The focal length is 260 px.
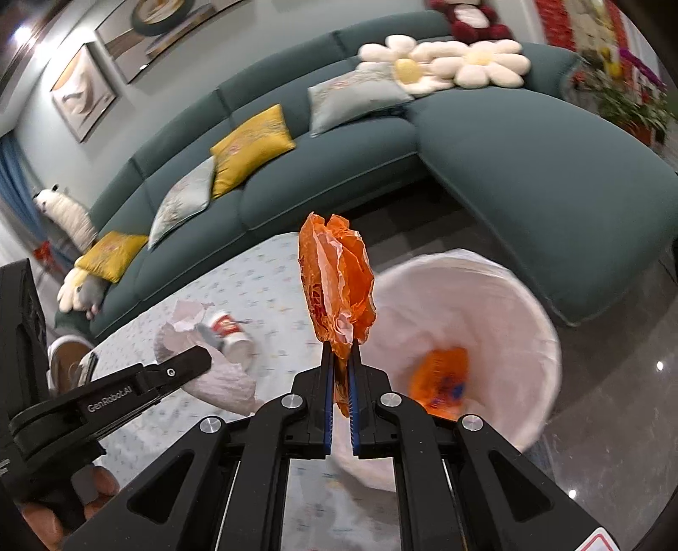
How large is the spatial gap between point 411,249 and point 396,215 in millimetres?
225

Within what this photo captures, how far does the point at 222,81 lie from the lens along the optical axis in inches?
41.76

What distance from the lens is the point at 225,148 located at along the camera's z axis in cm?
105.2

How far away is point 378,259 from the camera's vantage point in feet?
3.272

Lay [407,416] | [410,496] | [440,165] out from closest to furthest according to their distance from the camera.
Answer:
1. [410,496]
2. [407,416]
3. [440,165]

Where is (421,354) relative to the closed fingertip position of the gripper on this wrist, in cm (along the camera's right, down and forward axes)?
(13.1, 7.7, 27.6)

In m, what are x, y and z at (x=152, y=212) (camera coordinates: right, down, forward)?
(-1.183, -0.458, 1.295)

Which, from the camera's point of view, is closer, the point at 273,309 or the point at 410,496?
the point at 410,496

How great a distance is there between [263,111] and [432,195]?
94.6 cm

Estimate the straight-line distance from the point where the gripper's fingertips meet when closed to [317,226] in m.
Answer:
0.073

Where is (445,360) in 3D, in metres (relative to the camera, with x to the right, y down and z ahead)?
(0.166, 0.120, 0.380)

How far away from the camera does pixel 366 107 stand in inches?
32.84

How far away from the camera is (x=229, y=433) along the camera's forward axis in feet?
0.218

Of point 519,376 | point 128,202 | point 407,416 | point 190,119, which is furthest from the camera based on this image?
point 128,202

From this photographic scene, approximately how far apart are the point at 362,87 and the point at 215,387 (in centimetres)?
109.9

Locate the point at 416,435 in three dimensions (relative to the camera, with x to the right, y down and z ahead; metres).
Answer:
(0.021, 0.041, 0.061)

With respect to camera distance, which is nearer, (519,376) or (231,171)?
(519,376)

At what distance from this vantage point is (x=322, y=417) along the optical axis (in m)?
0.074

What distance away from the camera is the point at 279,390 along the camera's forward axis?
11.72 inches

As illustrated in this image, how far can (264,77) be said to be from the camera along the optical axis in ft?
3.400

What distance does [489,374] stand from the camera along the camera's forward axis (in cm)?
33.2

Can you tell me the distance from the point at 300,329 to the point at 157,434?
1.100ft

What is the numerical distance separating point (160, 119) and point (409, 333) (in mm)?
1809

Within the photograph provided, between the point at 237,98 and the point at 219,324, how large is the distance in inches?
53.98

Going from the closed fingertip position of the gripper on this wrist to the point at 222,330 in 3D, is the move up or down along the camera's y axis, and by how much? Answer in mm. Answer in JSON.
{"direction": "down", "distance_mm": 25}

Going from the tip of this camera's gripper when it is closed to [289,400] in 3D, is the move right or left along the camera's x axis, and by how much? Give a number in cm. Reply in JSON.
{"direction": "left", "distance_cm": 1.8}

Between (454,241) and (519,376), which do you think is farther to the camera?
(454,241)
